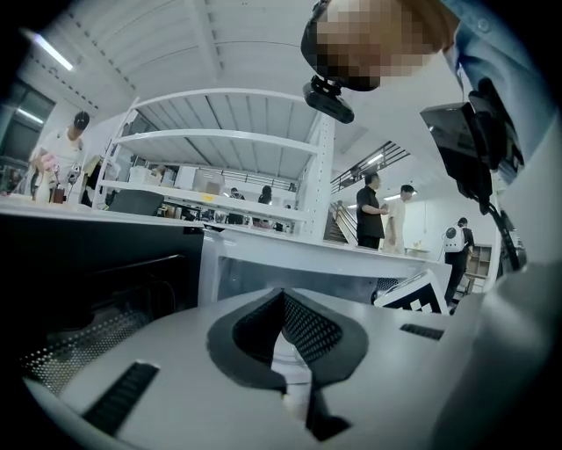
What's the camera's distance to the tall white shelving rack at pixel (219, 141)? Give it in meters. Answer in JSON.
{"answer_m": 0.793}
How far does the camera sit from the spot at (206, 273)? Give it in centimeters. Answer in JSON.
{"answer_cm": 12.4}
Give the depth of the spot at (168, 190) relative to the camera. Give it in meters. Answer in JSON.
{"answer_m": 0.643}
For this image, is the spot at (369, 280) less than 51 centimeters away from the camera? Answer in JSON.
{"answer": true}
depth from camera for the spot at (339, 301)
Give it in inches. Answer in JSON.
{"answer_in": 3.2}
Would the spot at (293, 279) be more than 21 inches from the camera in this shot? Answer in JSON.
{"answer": false}
